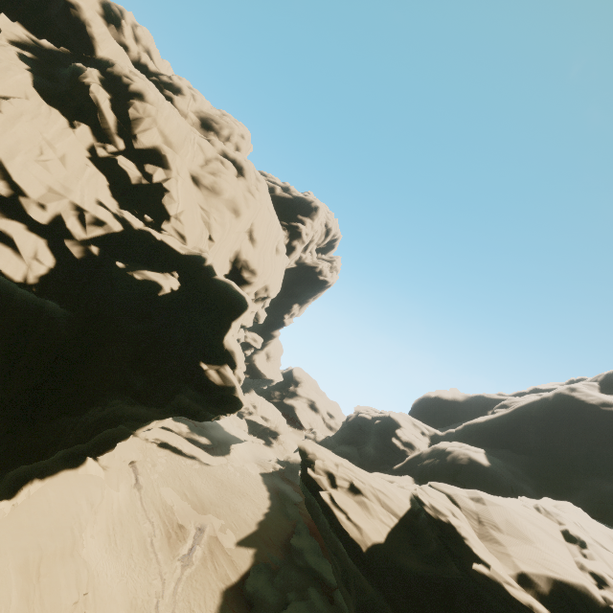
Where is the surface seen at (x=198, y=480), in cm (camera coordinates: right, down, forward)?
(-1381, 2228, 3928)

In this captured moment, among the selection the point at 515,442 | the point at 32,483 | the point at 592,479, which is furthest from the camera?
the point at 515,442

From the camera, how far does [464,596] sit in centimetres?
1424

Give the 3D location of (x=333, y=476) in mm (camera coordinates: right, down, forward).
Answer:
(1767, 11007, 19844)

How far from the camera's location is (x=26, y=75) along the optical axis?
17094 mm

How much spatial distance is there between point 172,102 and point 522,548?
43.5 metres

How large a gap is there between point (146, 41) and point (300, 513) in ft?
197

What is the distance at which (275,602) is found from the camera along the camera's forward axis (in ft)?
90.2

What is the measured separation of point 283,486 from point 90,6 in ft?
202

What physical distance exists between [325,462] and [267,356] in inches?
2093

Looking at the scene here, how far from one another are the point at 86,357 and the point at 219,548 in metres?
29.2

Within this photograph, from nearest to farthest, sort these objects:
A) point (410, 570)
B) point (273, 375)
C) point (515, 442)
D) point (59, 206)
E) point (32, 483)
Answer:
point (59, 206), point (410, 570), point (32, 483), point (515, 442), point (273, 375)

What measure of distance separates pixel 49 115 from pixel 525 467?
58.2m

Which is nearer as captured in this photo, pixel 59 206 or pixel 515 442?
pixel 59 206

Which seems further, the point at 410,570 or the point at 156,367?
the point at 410,570

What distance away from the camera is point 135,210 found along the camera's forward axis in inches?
654

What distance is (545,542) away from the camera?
50.6ft

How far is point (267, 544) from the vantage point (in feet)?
113

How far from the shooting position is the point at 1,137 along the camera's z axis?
1289cm

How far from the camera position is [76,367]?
13508mm

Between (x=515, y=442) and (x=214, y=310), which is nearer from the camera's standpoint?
(x=214, y=310)

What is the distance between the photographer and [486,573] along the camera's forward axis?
13.1 metres

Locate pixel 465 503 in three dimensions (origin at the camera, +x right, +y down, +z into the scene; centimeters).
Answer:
(907, 1126, 1753)
